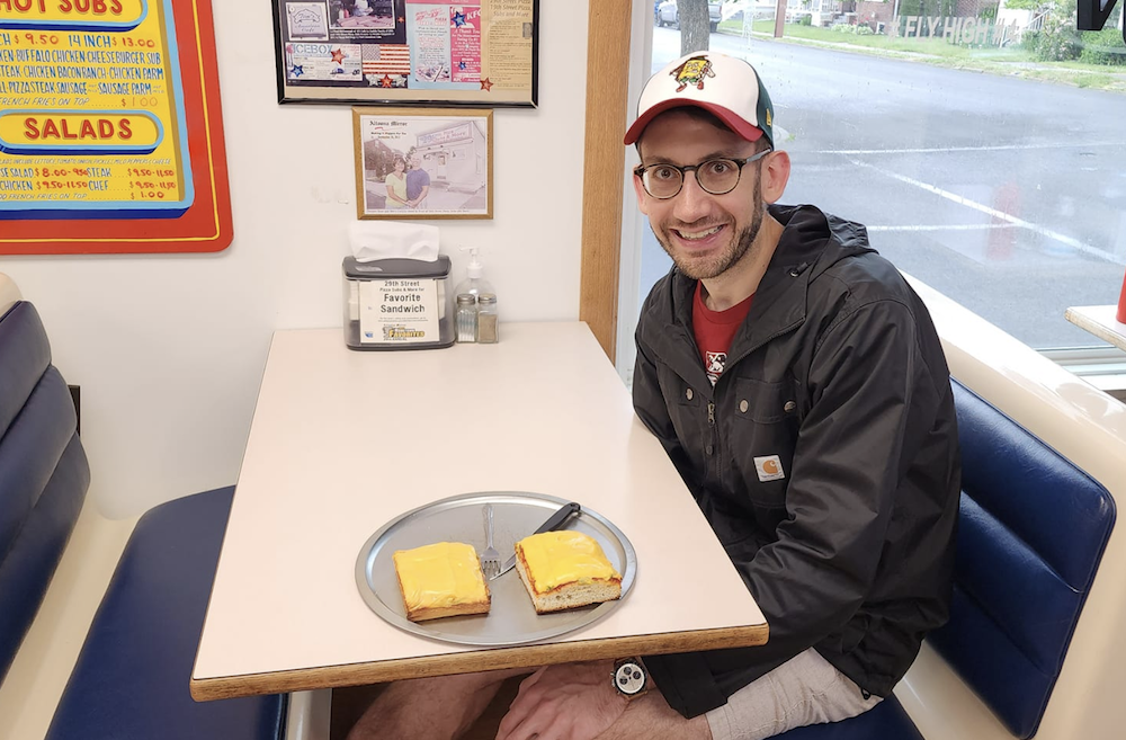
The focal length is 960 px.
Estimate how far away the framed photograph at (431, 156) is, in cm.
191.7
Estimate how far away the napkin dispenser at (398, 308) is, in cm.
186.2
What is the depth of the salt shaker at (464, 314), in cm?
193.2
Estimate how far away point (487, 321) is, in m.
1.925
